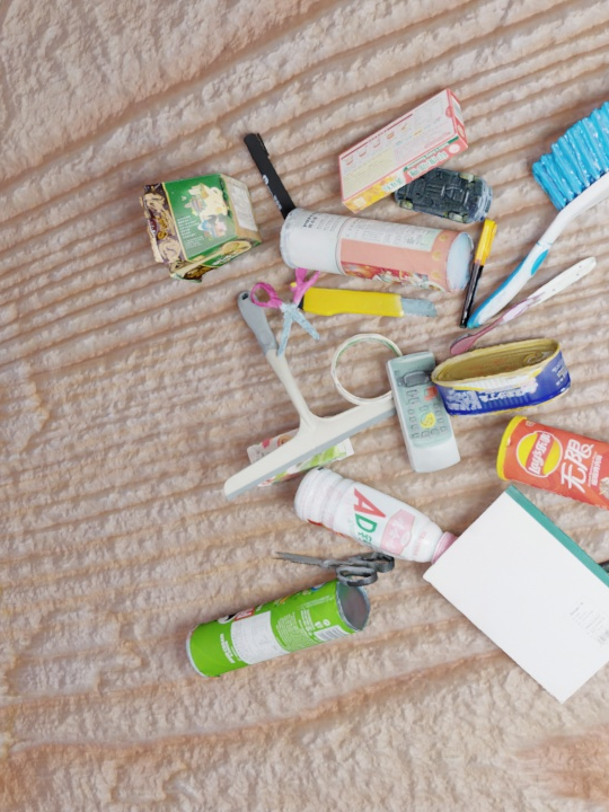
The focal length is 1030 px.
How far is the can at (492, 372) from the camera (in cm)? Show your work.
Edges: (437, 391), (566, 365)
Real span parallel to the image plane: about 14.1 cm
Span in pixels = sqrt((566 - 437)^2 + (391 - 365)^2) = 132 px
Depth = focal length * real span / span in pixels = 1030 * 14.1 / 132 = 110.0 cm
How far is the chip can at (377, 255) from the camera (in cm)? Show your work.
Edges: (280, 234), (469, 264)
Real span parallel to the image plane: about 21.7 cm
Span in pixels = sqrt((469 - 280)^2 + (264 - 234)^2) = 191 px
Depth = focal length * real span / span in pixels = 1030 * 21.7 / 191 = 117.0 cm
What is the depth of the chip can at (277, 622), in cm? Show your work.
Edges: (188, 658), (367, 598)
Real span parallel to the image plane: about 23.0 cm
Span in pixels = sqrt((367 - 188)^2 + (658 - 598)^2) = 189 px
Depth = focal length * real span / span in pixels = 1030 * 23.0 / 189 = 125.3 cm
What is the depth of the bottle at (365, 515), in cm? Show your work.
Edges: (298, 487), (446, 549)
Real span parallel to the image plane: about 18.6 cm
Span in pixels = sqrt((446 - 298)^2 + (549 - 487)^2) = 160 px
Depth = focal length * real span / span in pixels = 1030 * 18.6 / 160 = 119.7 cm
